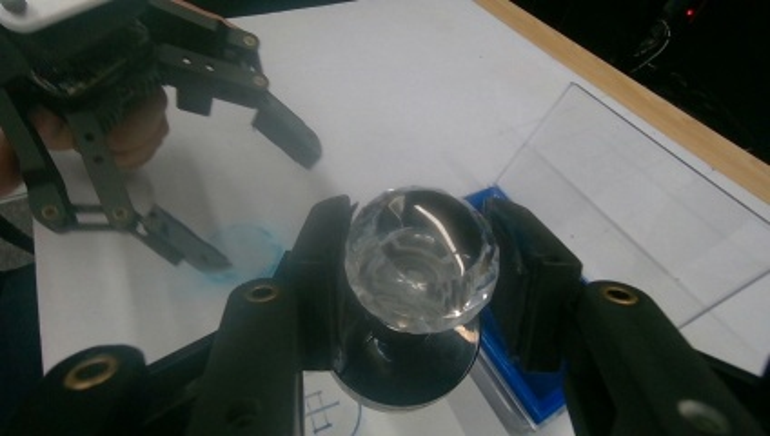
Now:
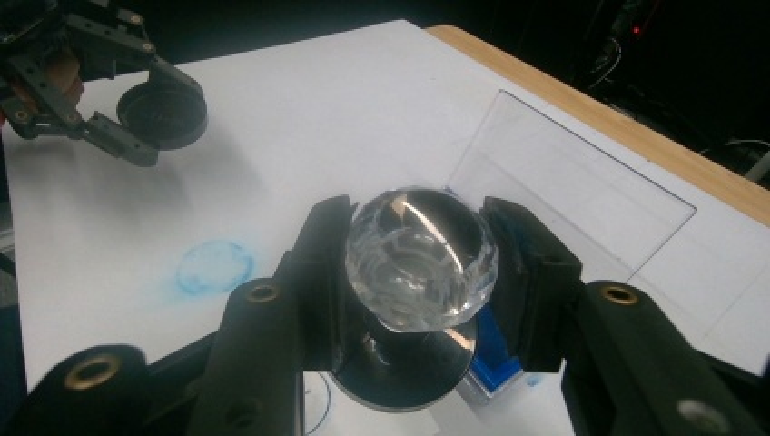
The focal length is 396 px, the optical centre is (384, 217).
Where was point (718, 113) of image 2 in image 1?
[769, 110]
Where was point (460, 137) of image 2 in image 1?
[508, 126]
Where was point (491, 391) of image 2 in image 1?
[536, 422]
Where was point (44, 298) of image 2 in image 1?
[62, 274]
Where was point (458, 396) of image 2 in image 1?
[495, 419]
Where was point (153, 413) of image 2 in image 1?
on the gripper
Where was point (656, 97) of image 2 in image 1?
[701, 87]
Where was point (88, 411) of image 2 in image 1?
on the gripper
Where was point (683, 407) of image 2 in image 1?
on the gripper
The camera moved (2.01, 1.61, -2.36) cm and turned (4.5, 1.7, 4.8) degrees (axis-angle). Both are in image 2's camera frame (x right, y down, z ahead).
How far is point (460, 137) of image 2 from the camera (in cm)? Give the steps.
Same point in image 1: (508, 126)
Lens distortion: small
With the camera's turn undone = (508, 126) rotated by (-4.5, -1.7, -4.8) degrees = (487, 150)
Parallax in x = 487 − 460 = 27 px
Pixels from centre = 487 − 384 = 103 px
Depth = (focal length × move right − pixels from centre × move ahead) ÷ parallax = (396 × 2.01 − 103 × (-2.36)) ÷ 27 = (795.96 − (-243.08)) ÷ 27 = 1039.04 ÷ 27 = 38.5 cm
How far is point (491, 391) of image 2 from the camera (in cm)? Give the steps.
Same point in image 1: (536, 422)
Lens distortion: small
With the camera's turn undone = (536, 422) rotated by (-4.5, -1.7, -4.8) degrees = (547, 447)
Parallax in x = 547 − 491 = 56 px
Pixels from centre = 547 − 384 = 163 px
Depth = (focal length × move right − pixels from centre × move ahead) ÷ parallax = (396 × 2.01 − 163 × (-2.36)) ÷ 56 = (795.96 − (-384.68)) ÷ 56 = 1180.64 ÷ 56 = 21.1 cm
